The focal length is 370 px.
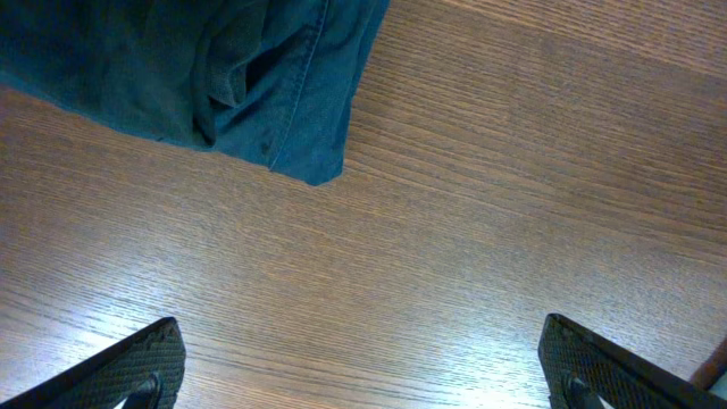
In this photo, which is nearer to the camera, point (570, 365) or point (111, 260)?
point (570, 365)

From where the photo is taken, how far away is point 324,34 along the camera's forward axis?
6.58 inches

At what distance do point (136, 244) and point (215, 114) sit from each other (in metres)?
0.132

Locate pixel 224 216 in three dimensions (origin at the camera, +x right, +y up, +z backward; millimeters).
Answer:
(-91, -7, -238)

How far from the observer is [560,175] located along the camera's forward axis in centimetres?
22.6

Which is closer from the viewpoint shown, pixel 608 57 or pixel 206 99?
pixel 206 99

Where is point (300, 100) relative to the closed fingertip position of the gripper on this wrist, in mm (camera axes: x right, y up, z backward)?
(-29, 83, -78)

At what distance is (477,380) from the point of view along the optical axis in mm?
263

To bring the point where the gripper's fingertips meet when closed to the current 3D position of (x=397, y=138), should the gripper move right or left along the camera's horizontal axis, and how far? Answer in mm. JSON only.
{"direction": "right", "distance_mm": 20}

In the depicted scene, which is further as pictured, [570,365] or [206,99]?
[206,99]

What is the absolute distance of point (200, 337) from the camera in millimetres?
261

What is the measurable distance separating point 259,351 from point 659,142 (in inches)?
11.53

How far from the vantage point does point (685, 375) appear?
0.258 meters

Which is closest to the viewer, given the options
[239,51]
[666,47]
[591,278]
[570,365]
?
[570,365]

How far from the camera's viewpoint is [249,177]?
231 mm

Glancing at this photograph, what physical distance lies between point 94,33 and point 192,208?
11.2 centimetres

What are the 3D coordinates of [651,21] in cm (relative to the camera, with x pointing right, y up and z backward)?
(15.9, 10.2, -20.3)

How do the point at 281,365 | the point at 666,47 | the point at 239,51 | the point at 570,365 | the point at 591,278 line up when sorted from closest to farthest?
the point at 570,365
the point at 239,51
the point at 666,47
the point at 591,278
the point at 281,365

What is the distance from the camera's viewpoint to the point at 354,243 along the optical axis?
24.0cm

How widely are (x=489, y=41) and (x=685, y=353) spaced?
0.830 ft

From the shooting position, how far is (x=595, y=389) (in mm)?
73

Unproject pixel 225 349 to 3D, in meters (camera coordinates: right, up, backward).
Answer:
(-0.100, -0.103, -0.263)

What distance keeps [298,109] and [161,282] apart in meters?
0.165

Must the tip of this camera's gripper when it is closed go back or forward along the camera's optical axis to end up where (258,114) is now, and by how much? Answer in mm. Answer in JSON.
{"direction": "forward", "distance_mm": 78}

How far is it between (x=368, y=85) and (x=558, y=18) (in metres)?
0.112

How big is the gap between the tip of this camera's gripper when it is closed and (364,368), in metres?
0.188

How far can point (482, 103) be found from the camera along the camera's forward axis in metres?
0.216
